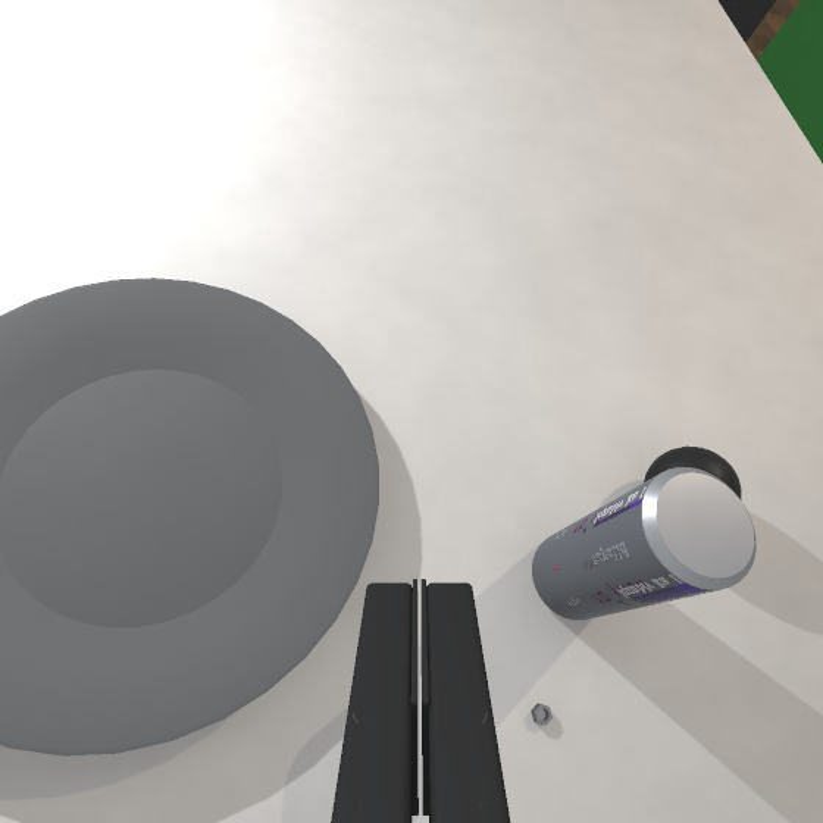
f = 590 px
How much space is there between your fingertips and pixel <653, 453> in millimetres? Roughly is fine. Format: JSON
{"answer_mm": 331}
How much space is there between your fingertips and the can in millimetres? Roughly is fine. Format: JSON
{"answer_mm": 149}
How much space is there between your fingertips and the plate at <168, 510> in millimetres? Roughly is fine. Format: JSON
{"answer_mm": 246}
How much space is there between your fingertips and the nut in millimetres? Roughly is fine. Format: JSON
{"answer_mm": 241}
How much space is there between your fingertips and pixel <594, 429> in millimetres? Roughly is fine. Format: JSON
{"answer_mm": 312}
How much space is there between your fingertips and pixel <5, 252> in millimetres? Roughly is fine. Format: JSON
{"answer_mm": 401}
